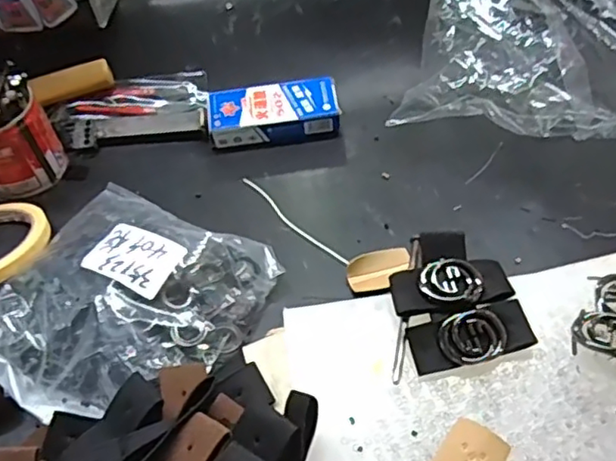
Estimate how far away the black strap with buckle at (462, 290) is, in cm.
32.6
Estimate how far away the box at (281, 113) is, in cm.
49.6
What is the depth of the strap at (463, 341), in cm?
31.0
